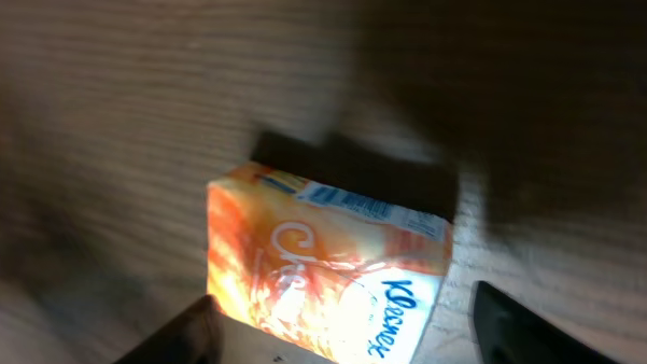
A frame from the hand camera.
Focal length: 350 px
required vertical end effector shift to the orange packet at column 328, row 259, wrist frame: up: 1.4cm
remaining gripper advance to the orange packet at column 328, row 259: 0.9cm
lateral gap from the fingertips to the orange packet at column 328, row 259: left: 0.2cm
